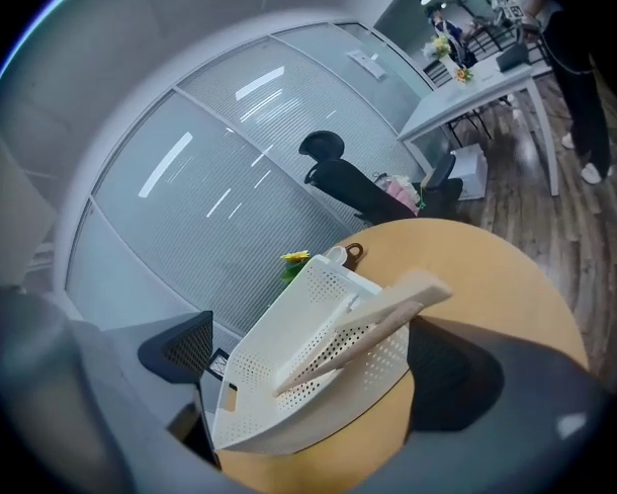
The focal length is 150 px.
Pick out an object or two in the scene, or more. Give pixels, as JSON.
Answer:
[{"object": "hanger", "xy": [361, 332]}]

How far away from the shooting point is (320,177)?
23.89 inches

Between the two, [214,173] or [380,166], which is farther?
[380,166]

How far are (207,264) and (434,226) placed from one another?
3.427 ft

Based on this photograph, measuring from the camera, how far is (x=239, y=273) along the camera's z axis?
34.46 inches

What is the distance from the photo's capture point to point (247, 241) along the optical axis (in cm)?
86.9

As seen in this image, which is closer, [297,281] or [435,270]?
[435,270]

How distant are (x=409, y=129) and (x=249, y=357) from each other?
1462 millimetres

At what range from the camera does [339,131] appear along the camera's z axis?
93.9cm

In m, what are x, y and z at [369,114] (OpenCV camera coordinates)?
(0.527, -1.121, 0.993)

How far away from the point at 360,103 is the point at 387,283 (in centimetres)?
148.5

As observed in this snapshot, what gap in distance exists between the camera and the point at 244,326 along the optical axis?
2.995 feet

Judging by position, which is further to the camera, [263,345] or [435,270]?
[263,345]

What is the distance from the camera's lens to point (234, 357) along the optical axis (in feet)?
1.009

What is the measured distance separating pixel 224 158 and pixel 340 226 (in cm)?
86.5

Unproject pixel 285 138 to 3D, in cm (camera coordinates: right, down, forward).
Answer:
(-14.7, -70.4, 85.2)

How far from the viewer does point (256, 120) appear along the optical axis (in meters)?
0.786

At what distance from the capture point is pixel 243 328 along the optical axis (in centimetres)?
91.2
